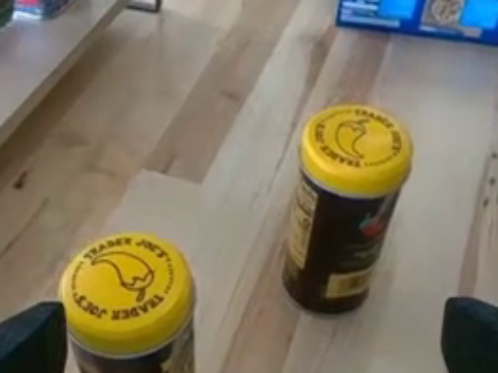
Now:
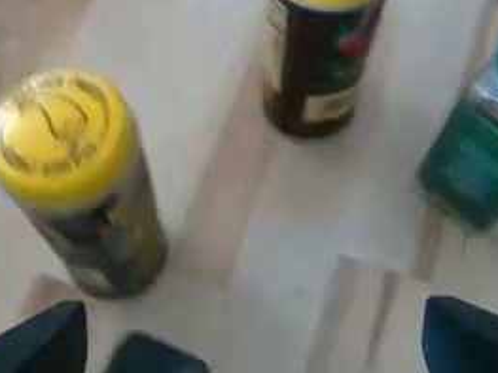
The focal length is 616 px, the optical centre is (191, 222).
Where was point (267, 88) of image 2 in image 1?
[292, 266]
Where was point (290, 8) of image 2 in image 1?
[321, 194]
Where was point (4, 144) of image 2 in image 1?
[76, 290]
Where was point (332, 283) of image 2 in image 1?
out of view
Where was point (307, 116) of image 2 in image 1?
[328, 293]
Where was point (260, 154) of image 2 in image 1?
[282, 328]
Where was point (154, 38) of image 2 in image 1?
[183, 220]
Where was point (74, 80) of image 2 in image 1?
[141, 241]
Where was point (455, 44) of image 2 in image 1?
[452, 238]
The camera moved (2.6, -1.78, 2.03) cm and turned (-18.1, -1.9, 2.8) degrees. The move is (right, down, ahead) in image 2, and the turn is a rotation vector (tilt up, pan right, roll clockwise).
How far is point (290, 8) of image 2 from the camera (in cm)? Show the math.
In image 1: (321, 194)
Lens distortion: small
Corrected for the turn = (321, 194) rotated by (18.1, 1.9, -2.8) degrees = (346, -19)
Disparity in x = 346 - 290 = 56 px
Pixels from centre = 346 - 191 = 155 px
Depth = (focal length * move right - pixels from centre * move ahead) / disparity = (616 * 2.6 - 155 * 2.03) / 56 = (1601.6 - 314.65) / 56 = 1286.95 / 56 = 23.0 cm
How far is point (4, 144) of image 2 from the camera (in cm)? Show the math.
In image 1: (76, 290)
Lens distortion: small
Corrected for the turn = (76, 290) rotated by (18.1, 1.9, -2.8) degrees = (94, 99)
Disparity in x = 94 - 4 = 90 px
Pixels from centre = 94 - 191 = -97 px
Depth = (focal length * move right - pixels from centre * move ahead) / disparity = (616 * 2.6 - (-97) * 2.03) / 90 = (1601.6 - (-196.91)) / 90 = 1798.51 / 90 = 20.0 cm
